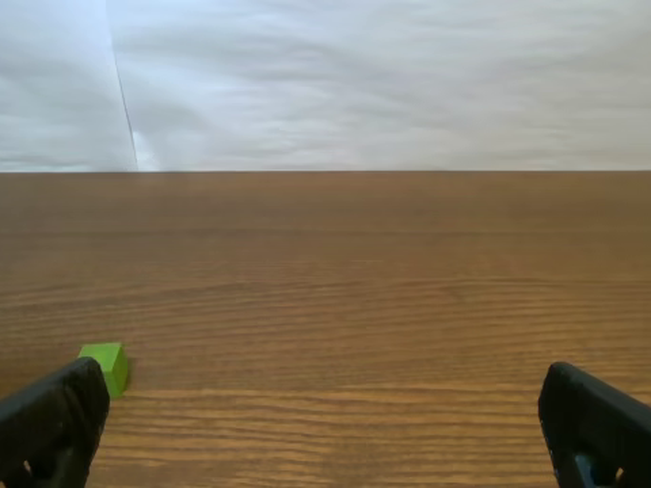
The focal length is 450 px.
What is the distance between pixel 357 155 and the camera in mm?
625

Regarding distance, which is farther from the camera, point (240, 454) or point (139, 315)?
point (139, 315)

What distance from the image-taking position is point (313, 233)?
0.484 metres

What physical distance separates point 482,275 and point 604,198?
10.64 inches

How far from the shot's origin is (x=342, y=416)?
0.950 feet

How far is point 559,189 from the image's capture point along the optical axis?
1.945 feet

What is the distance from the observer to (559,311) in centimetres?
38.3

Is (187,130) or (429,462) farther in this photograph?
(187,130)

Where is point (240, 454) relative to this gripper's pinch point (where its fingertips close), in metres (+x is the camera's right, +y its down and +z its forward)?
(-0.050, 0.096, 0.166)

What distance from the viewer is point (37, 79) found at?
552 millimetres

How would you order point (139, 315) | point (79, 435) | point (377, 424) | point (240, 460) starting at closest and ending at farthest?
point (79, 435) < point (240, 460) < point (377, 424) < point (139, 315)

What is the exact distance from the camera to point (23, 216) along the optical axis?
507 millimetres

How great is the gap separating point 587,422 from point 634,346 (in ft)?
1.102

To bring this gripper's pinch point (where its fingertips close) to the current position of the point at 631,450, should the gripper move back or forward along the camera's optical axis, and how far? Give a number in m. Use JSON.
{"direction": "back", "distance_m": 0.028}

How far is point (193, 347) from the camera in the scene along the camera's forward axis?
1.113 feet

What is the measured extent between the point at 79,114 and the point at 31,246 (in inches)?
8.38

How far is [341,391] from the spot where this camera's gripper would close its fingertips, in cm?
21.9

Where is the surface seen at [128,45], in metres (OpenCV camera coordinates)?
(-0.240, -0.242, 0.537)

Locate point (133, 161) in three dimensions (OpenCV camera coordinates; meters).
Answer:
(-0.267, -0.114, 0.615)

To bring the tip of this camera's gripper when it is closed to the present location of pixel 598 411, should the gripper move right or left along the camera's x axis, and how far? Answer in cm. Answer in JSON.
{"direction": "right", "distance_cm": 4.9}

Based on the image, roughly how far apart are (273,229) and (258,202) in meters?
0.068

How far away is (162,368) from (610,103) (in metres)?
0.642

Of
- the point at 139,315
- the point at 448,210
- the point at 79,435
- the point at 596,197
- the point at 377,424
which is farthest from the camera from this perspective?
the point at 596,197

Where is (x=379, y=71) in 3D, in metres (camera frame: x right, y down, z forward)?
(0.068, -0.220, 0.566)

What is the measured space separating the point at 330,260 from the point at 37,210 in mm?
357

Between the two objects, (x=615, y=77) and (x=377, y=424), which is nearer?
(x=377, y=424)

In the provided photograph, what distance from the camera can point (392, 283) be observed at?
412mm
